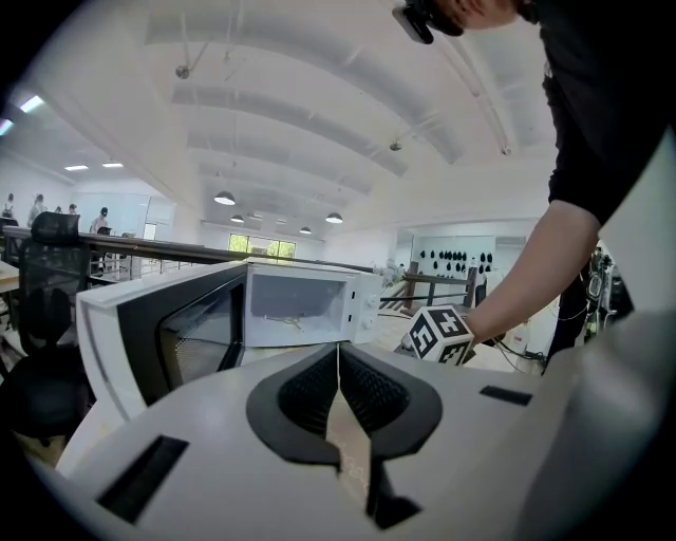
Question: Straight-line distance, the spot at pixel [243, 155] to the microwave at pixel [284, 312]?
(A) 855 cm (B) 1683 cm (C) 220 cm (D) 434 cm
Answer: D

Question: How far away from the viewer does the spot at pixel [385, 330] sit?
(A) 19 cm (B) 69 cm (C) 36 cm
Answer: B

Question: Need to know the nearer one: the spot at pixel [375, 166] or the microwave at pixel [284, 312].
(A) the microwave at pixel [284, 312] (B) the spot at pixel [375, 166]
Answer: A

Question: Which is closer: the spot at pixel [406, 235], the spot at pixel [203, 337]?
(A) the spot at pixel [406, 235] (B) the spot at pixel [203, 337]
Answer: B

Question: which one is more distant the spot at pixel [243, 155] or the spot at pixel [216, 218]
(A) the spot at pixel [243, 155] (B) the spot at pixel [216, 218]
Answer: B

